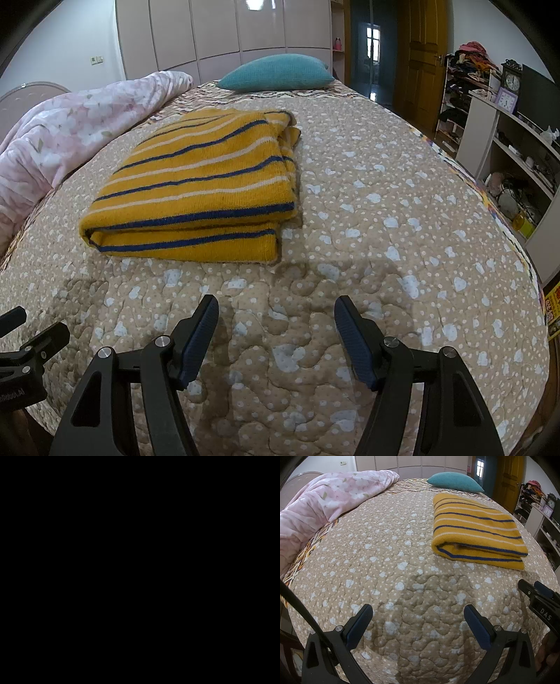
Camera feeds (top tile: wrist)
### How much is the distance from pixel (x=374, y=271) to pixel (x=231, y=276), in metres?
The distance is about 0.099 metres.

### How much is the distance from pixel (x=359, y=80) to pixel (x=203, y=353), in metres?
The distance is about 3.448 metres.

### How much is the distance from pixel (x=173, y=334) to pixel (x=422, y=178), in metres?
The distance is about 0.278 metres.

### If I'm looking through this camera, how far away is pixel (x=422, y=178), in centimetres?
The camera is 20.7 centimetres from pixel (x=422, y=178).

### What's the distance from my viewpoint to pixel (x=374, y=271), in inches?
That's 5.4 inches.

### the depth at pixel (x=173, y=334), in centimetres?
I'd estimate 7.9 centimetres.

